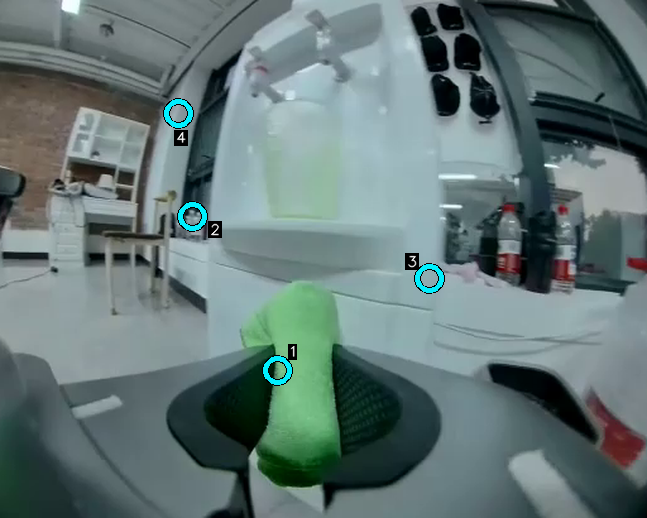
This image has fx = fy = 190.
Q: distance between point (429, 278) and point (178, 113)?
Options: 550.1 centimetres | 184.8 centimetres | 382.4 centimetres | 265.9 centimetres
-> 265.9 centimetres
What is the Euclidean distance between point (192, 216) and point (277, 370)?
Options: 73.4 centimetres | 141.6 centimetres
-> 141.6 centimetres
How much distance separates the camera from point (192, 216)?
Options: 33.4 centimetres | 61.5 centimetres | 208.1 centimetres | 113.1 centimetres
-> 113.1 centimetres
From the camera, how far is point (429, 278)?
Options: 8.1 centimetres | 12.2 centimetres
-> 12.2 centimetres
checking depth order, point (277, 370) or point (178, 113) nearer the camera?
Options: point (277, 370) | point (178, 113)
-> point (277, 370)
